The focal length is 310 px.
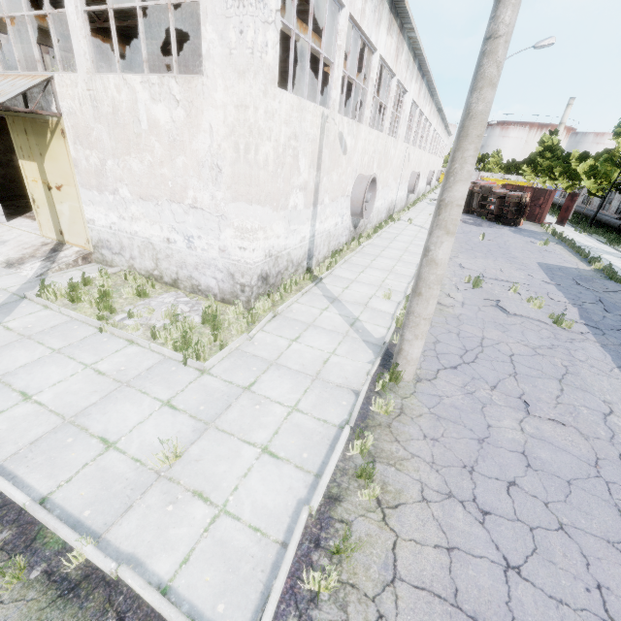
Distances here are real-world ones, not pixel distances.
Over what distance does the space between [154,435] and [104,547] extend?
5.08 ft

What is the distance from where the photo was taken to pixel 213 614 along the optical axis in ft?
10.1

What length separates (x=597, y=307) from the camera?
11.7 meters

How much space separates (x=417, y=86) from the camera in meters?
21.4

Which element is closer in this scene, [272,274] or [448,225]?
[448,225]

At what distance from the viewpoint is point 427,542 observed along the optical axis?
3840 millimetres

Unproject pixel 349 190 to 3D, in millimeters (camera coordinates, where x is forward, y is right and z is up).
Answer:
(13898, 1759, 5364)

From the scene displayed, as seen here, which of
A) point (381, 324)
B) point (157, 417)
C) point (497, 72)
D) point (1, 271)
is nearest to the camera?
point (497, 72)

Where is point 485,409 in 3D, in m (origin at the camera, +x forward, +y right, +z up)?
(6.07, 3.42, -1.94)

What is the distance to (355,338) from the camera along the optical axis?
8.02m

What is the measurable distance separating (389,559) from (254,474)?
1.98 meters

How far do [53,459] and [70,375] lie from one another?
1.94m

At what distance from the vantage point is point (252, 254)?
8031mm

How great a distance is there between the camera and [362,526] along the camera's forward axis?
12.9 feet

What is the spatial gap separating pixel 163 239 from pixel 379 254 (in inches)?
390

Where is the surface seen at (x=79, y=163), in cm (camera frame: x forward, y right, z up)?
(932, -695, 441)

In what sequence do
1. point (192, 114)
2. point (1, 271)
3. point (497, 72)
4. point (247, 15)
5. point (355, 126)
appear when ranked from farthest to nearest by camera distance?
point (355, 126), point (1, 271), point (192, 114), point (247, 15), point (497, 72)

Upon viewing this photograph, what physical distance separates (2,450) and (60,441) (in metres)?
0.69

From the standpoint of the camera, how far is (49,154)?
31.8 ft

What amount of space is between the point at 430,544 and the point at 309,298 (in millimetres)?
7086

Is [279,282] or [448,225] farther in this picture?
[279,282]

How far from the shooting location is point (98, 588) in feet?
10.4

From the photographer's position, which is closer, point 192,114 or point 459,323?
point 192,114
